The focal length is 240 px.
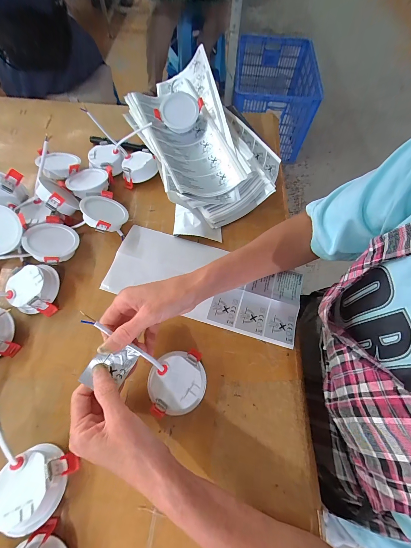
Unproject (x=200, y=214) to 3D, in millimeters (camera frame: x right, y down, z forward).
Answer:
(-8, -105, 420)

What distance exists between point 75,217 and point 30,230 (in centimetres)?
8.2

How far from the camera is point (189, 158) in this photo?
438 millimetres

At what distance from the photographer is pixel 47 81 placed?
0.985 meters

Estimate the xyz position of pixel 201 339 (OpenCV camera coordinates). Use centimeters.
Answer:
(-0.6, 9.2, 33.7)

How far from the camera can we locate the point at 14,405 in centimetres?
29.9

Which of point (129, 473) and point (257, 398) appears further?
point (257, 398)

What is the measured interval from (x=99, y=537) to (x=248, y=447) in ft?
0.589

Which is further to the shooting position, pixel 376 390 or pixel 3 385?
pixel 3 385

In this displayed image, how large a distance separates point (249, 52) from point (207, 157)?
1.950 meters

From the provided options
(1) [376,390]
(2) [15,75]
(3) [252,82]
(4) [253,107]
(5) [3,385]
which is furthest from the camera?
(3) [252,82]

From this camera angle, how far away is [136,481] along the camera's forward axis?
0.209m

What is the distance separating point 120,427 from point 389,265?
0.929 feet

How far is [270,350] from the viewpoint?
0.331 metres

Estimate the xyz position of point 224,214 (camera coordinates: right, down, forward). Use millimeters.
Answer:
(33, -105, 420)

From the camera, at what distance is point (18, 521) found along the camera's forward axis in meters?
0.223

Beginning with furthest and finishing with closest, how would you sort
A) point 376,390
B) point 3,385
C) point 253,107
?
point 253,107, point 3,385, point 376,390

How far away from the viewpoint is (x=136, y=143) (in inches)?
19.40

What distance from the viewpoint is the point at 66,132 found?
535 mm

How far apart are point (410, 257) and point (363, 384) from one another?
120mm

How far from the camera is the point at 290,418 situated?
0.297 metres

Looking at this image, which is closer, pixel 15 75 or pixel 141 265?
pixel 141 265

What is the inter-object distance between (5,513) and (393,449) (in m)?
0.353
